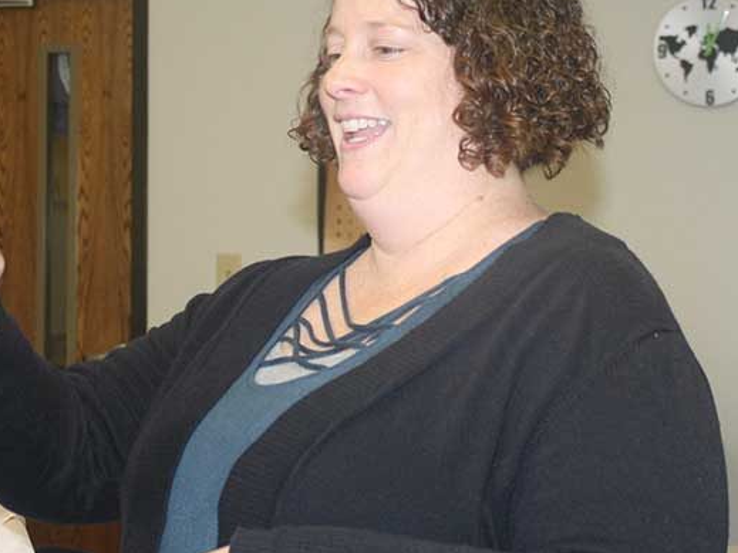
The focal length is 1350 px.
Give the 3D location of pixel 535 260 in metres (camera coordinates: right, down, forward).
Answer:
(0.13, -0.01, 1.11)

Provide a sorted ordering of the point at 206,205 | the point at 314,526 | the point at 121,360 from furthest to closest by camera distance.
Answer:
the point at 206,205, the point at 121,360, the point at 314,526

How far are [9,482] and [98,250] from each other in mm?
3356

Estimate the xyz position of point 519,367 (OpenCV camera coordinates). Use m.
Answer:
(0.11, 0.07, 1.03)

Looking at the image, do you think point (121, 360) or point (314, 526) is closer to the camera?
point (314, 526)

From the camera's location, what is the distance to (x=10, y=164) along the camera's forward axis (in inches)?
183

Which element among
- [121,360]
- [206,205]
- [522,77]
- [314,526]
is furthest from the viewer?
[206,205]

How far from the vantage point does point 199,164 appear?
4.46 metres

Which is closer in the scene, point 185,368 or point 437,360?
point 437,360

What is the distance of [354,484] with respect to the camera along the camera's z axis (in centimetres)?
104

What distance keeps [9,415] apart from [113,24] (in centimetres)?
351

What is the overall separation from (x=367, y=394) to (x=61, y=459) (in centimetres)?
39

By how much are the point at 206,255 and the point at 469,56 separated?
3330 mm

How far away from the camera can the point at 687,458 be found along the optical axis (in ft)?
3.15

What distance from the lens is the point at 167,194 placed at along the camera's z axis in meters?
4.48

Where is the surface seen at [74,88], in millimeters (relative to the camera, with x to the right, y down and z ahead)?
(-1013, -646, 4583)

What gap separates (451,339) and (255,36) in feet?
11.4

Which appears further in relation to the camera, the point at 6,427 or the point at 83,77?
the point at 83,77

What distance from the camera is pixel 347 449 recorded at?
105 centimetres

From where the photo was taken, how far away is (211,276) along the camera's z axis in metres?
4.48

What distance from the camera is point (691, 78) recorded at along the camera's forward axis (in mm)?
4233

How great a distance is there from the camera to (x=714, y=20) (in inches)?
166

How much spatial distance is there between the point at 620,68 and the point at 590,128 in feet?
10.2
